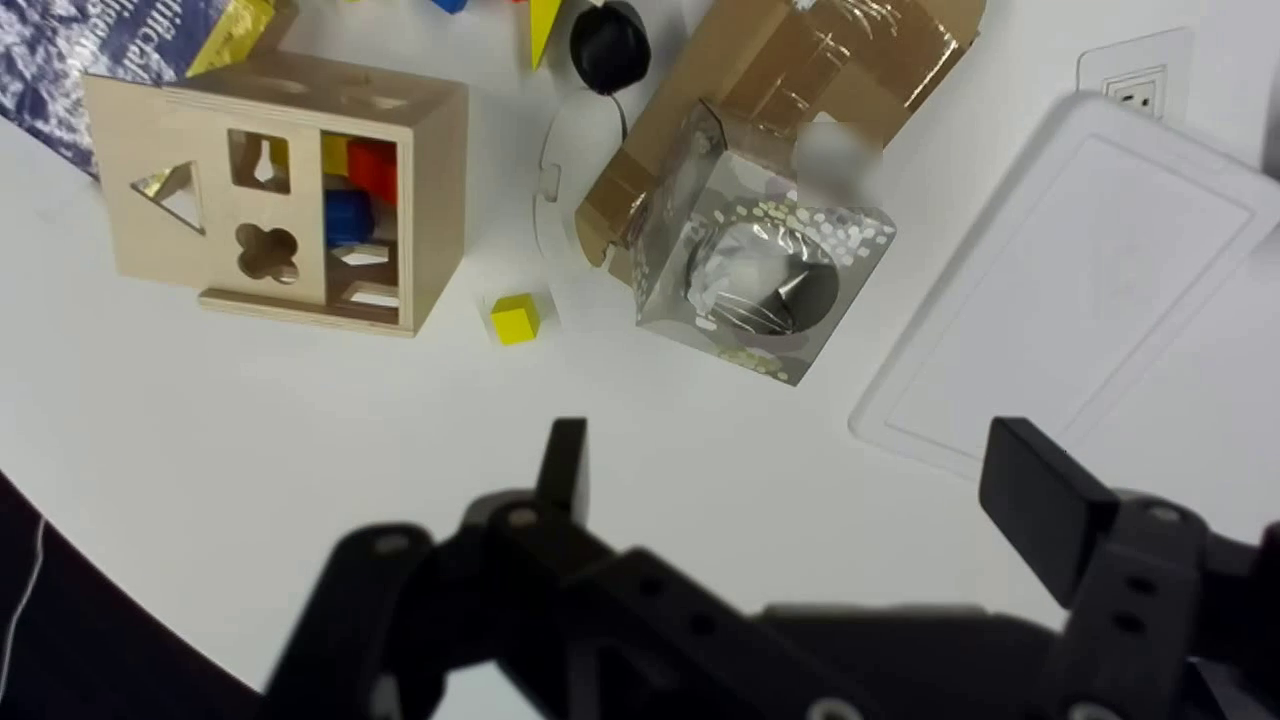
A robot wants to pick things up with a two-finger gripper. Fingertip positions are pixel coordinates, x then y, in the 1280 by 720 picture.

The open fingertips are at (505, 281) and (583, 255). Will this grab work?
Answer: No

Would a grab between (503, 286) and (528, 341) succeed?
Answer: Yes

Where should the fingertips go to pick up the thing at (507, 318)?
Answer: [[480, 334], [561, 303]]

